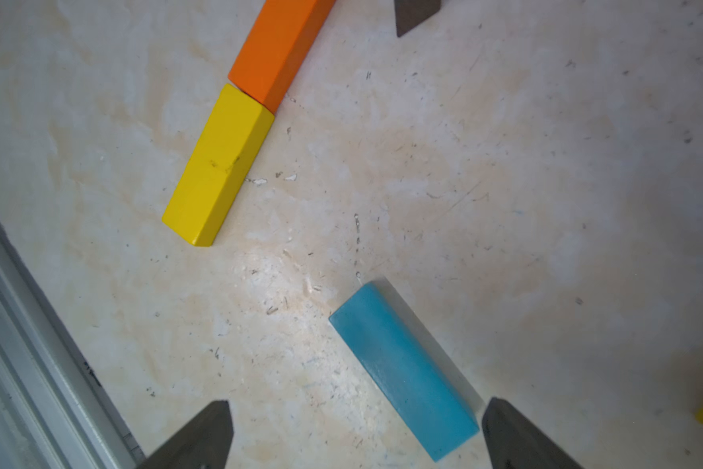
- The distance from the gripper fingertips to the loose teal bar @ [402, 368] is what?
[A] 2 cm
[B] 5 cm
[C] 22 cm
[D] 10 cm
- B
